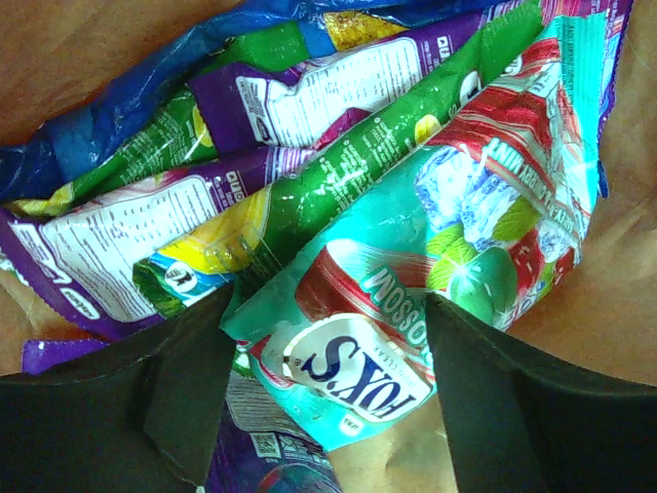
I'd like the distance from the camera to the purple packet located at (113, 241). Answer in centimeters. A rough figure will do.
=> 15 cm
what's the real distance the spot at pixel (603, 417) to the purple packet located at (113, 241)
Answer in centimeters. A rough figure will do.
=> 16 cm
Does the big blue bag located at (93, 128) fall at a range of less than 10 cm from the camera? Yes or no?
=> no
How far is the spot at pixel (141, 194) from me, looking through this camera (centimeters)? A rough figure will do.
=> 15 cm
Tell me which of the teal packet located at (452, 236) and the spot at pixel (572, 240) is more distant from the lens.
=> the spot at pixel (572, 240)
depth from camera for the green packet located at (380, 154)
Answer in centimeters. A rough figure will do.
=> 14 cm
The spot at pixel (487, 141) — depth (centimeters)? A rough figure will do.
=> 13 cm
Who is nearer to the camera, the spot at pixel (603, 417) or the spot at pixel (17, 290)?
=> the spot at pixel (603, 417)
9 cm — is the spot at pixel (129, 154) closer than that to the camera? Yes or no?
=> no
